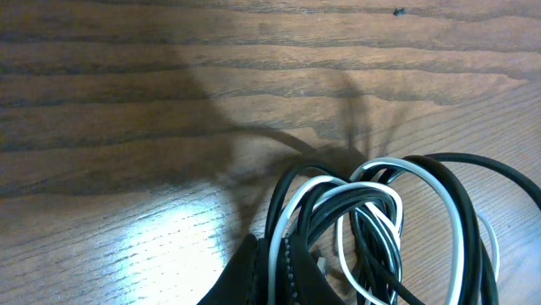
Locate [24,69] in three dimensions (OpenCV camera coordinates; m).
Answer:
(-0.077, -0.026, 0.085)

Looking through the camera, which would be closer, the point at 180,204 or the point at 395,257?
the point at 180,204

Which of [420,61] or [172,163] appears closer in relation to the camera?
[172,163]

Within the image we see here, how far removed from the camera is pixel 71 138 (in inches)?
3.66

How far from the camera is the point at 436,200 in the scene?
0.196 meters

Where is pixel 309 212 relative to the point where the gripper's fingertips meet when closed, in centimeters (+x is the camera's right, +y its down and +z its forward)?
(1.7, -0.9, 2.1)

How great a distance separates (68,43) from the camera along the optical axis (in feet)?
0.291

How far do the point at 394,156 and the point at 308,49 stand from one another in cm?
8.5

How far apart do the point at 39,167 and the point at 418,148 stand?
19.2cm

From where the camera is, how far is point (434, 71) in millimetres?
170

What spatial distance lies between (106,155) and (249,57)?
68mm

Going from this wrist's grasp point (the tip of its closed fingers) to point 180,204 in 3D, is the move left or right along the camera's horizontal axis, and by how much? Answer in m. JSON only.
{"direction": "left", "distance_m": 0.037}

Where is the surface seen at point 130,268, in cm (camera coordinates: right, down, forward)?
(-5.7, 4.6, 10.9)

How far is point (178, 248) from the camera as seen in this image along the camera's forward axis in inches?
4.58

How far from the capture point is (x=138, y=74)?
3.89 inches

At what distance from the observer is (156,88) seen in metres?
0.102

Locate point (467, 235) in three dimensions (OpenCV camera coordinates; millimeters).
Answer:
(65, 28, 90)

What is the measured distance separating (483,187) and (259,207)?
20.1 cm

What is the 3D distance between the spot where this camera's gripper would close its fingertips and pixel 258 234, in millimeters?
38

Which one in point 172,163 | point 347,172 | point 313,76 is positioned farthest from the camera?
point 347,172

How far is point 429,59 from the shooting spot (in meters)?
0.166

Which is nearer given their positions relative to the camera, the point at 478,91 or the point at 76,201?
the point at 76,201

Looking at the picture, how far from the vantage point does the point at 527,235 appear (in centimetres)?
27.8

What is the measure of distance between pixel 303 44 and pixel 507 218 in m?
0.262

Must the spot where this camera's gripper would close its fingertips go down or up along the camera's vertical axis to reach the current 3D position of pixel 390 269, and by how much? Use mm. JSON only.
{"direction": "down", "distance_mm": 29}

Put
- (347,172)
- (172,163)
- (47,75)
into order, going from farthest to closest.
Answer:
(347,172)
(172,163)
(47,75)

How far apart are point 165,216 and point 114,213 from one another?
18 mm
